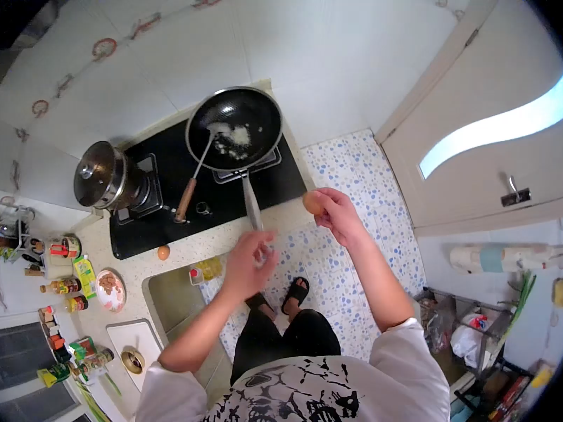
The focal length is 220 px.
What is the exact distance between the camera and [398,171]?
4.892 ft

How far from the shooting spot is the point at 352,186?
1527 millimetres

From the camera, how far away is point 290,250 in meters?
1.454

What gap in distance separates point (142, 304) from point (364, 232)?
2.583 feet

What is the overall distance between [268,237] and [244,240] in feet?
0.144

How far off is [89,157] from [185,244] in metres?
0.457

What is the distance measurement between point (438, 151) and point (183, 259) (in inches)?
53.95

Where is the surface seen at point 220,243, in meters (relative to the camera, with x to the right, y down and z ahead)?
(-0.198, 0.107, 0.688)

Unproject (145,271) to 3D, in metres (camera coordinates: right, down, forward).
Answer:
(-0.501, 0.232, 0.676)

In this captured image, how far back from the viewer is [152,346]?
0.604m

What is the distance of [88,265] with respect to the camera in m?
0.659

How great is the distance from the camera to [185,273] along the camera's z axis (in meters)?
1.136

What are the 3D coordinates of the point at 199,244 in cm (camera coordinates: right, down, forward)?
(-27.3, 11.4, 68.6)

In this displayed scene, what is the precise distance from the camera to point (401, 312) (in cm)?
35.6

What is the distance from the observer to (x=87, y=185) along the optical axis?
0.468 meters

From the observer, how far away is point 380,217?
1499 millimetres
